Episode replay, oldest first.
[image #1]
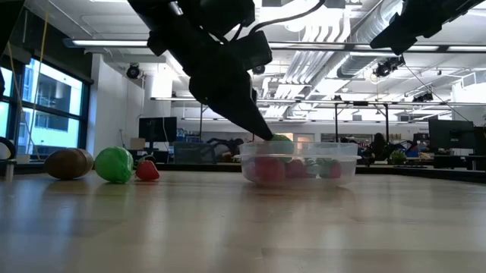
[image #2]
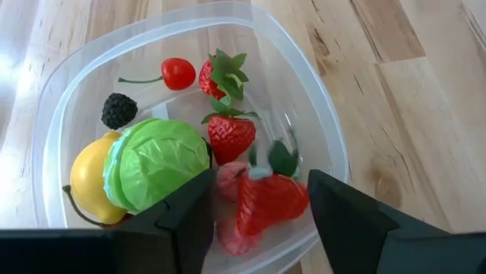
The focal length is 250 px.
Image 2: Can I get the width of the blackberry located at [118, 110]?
Roughly 23 mm
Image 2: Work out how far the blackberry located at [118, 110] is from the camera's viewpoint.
Roughly 176 mm
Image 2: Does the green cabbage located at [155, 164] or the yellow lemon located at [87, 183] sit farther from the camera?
The yellow lemon
